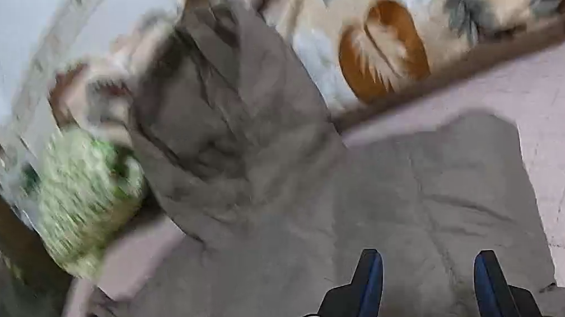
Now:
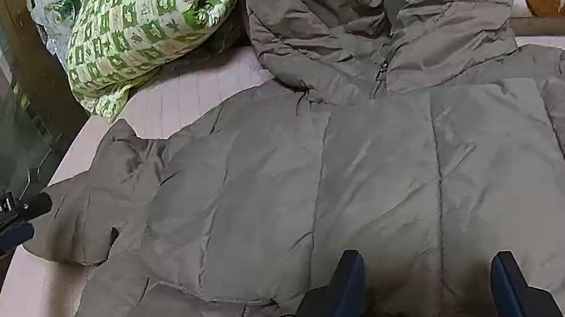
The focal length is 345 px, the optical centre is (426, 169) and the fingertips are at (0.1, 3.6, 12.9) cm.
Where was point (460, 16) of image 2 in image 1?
[283, 147]
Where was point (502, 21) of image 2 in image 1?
[320, 136]
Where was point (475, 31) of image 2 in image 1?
[296, 157]
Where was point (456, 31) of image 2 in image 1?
[282, 162]
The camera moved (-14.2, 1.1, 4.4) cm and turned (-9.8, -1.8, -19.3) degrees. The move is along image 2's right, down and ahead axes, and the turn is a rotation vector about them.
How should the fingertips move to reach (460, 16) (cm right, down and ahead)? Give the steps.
Same point in image 1: (283, 147)
Lens distortion: too large to triangulate
Estimated depth ~ 28.1 cm
Right of the camera ~ 3.0 cm
Down from the camera ~ -13.4 cm
From the fingertips = (right, down, depth) - fingertips = (3.0, -13.4, 28.1) - (0.1, 3.6, 12.9) = (2.9, -17.0, 15.2) cm
Between the fingers? no
